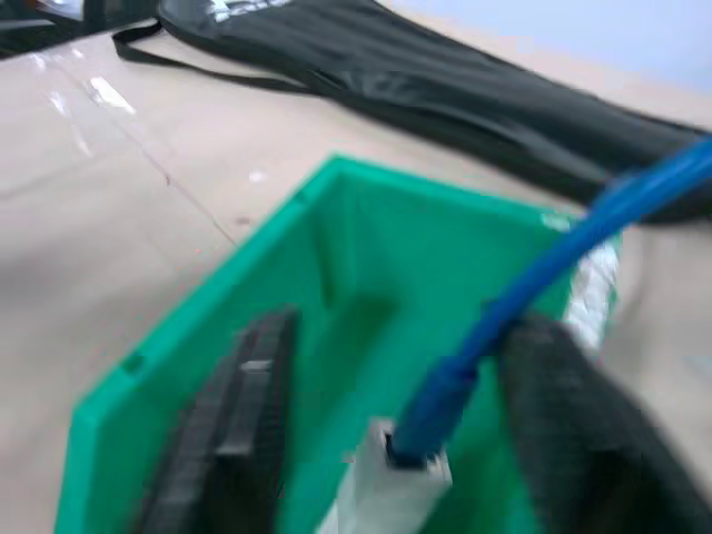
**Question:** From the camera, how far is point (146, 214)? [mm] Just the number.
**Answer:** 289

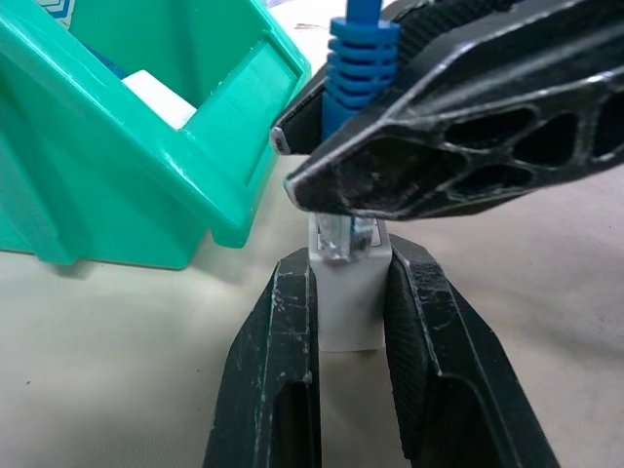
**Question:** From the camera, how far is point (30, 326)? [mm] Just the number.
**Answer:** 103

